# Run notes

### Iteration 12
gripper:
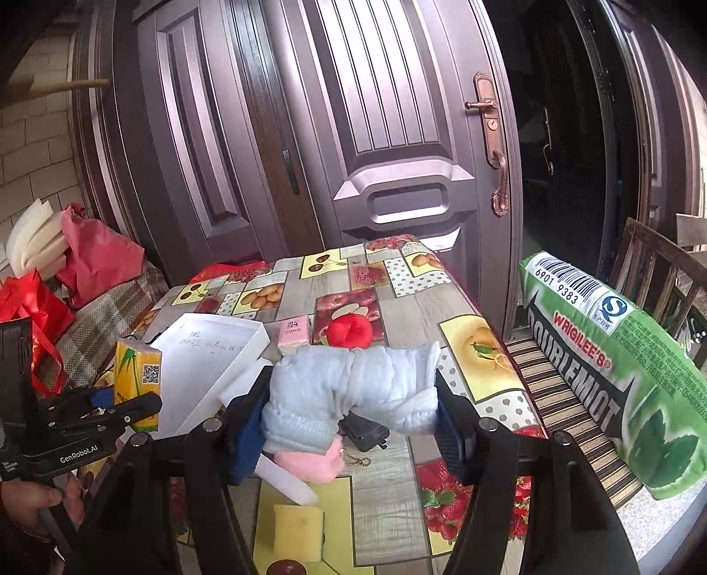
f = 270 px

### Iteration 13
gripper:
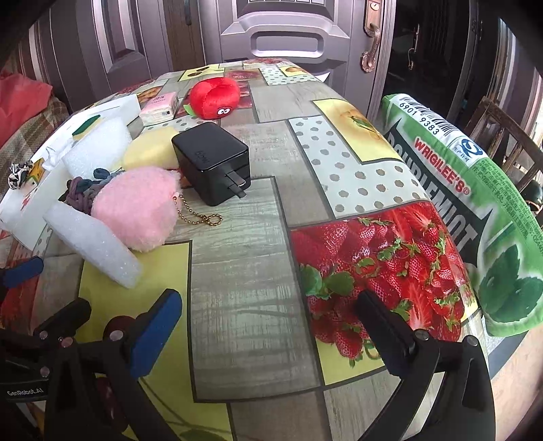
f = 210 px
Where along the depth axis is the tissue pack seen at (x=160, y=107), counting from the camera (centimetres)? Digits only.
23.2
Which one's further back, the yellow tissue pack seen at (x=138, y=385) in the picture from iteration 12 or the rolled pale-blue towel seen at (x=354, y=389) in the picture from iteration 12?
yellow tissue pack
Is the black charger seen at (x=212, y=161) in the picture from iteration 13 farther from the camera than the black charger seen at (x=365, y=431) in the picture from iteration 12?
No
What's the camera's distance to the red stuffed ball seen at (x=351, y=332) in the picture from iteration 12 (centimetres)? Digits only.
38.7
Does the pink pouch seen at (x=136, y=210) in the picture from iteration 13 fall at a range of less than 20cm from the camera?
Yes
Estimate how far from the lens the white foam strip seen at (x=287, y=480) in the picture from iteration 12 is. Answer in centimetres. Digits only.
20.2
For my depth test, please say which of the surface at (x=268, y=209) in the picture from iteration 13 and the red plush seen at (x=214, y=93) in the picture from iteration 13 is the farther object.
red plush seen at (x=214, y=93) in the picture from iteration 13
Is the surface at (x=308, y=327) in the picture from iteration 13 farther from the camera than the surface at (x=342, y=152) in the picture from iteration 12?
No
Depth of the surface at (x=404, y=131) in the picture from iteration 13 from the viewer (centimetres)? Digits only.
39.1
